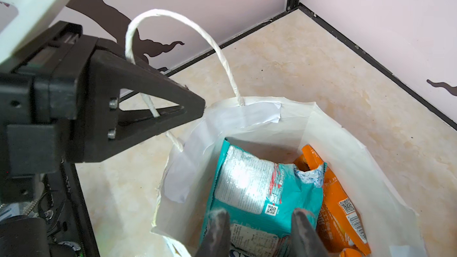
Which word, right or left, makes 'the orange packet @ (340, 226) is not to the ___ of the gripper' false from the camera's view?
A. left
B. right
B
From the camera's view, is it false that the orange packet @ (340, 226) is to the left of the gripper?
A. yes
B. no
A
